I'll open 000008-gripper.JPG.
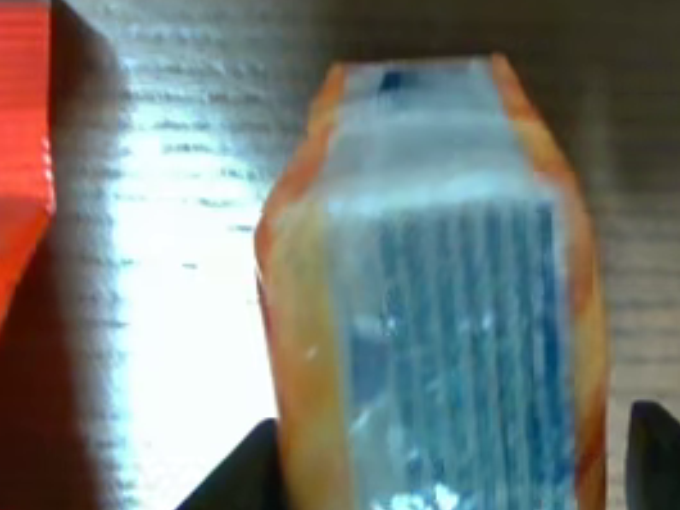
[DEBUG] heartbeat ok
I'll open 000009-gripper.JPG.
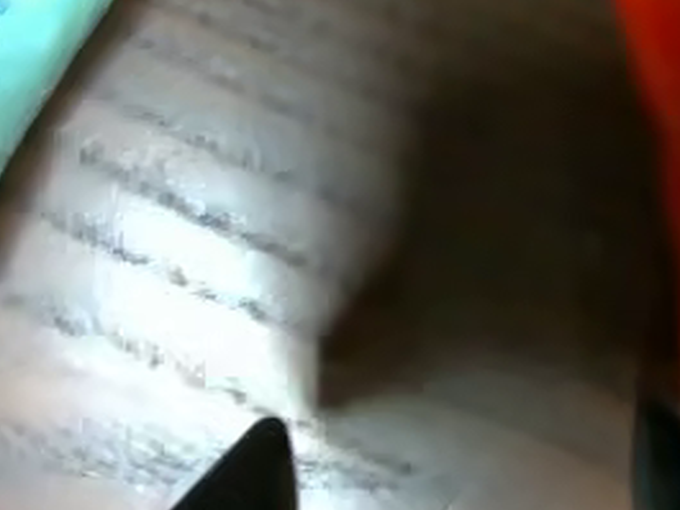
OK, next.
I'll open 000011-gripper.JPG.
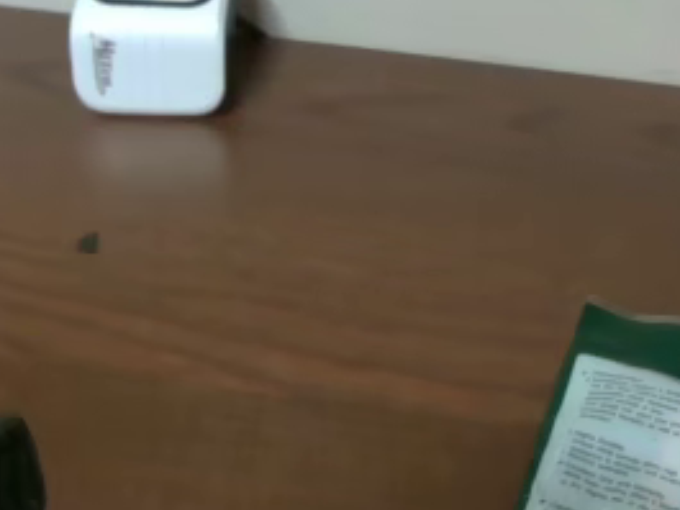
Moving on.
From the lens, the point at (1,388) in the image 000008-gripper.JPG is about 13.4 cm away.
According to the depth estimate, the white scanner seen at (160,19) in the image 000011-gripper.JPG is 47.8 cm from the camera.
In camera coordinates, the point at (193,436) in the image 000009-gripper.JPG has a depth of 11.3 cm.
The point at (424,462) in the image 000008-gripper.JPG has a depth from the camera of 7.3 cm.
